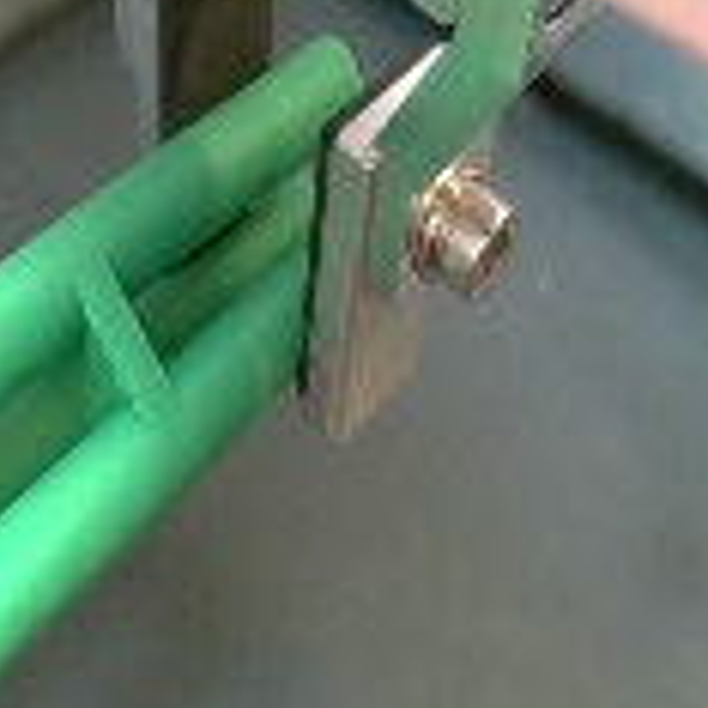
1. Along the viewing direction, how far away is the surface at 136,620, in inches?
6.7
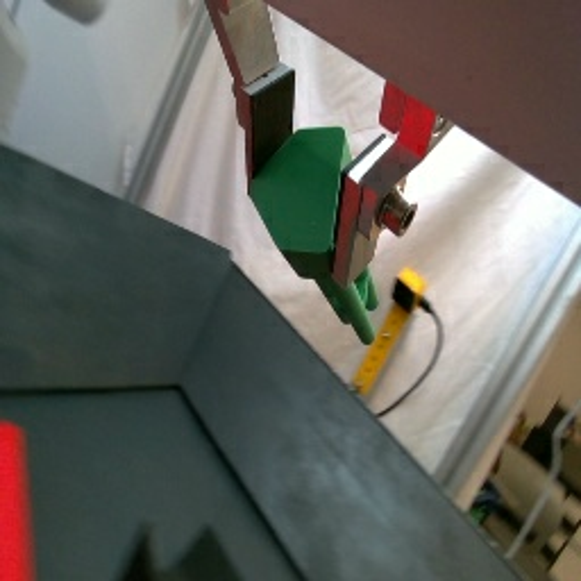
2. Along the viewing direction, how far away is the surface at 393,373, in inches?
25.7
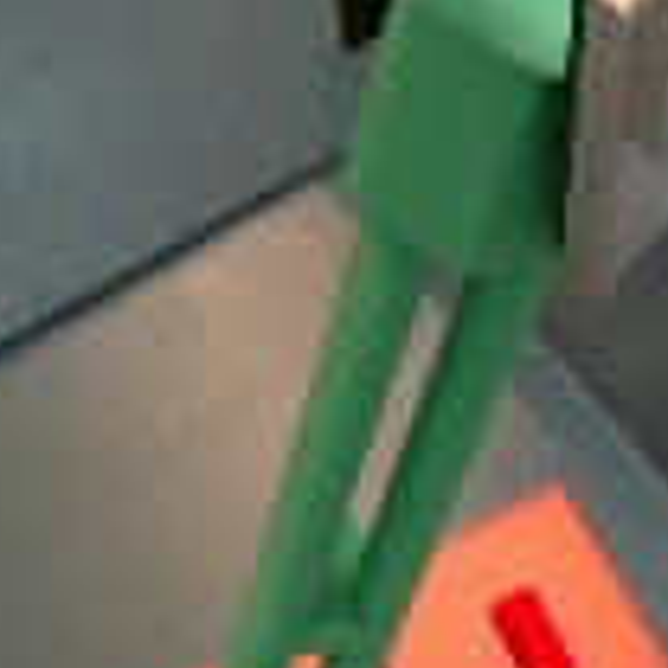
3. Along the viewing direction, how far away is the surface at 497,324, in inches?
5.9
